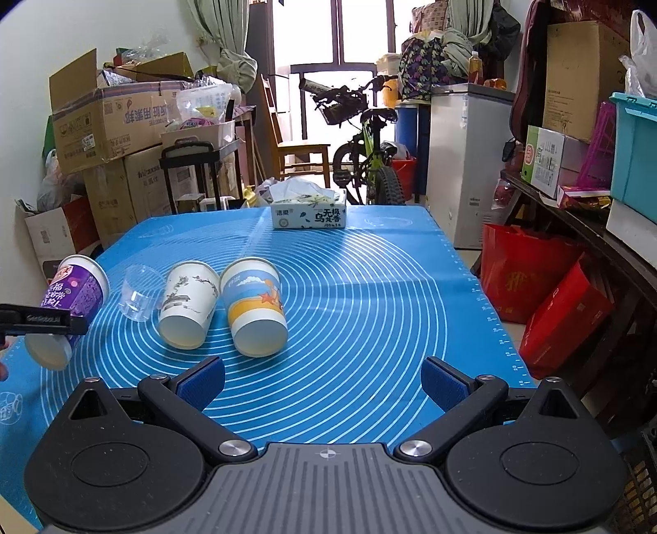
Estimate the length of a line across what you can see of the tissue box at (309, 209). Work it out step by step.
True size: about 13.1 cm
Opposite edges: (271, 210), (345, 209)
Size in the image = sqrt((345 - 271)^2 + (210 - 209)^2) = 74 px
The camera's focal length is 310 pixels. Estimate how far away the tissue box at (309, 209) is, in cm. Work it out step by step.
Distance = focal length * true size / size in the image = 310 * 13.1 / 74 = 54.9 cm
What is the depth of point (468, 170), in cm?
120.8
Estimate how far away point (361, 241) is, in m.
0.488
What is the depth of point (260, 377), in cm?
26.1
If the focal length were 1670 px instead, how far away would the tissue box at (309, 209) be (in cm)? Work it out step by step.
Distance = focal length * true size / size in the image = 1670 * 13.1 / 74 = 295.6 cm
